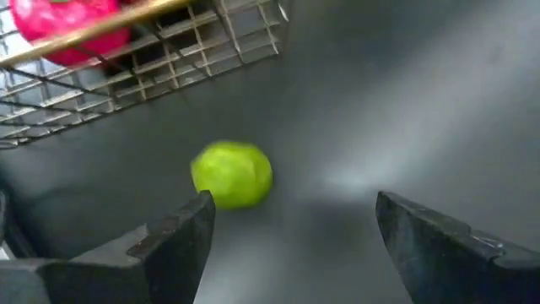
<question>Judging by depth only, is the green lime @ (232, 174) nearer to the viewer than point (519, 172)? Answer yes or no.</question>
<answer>yes</answer>
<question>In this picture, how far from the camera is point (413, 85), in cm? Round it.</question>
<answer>Around 21 cm.</answer>
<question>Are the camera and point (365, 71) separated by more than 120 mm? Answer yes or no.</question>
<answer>yes</answer>
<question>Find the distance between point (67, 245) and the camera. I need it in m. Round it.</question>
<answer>Point (67, 245) sits about 0.22 m away.</answer>
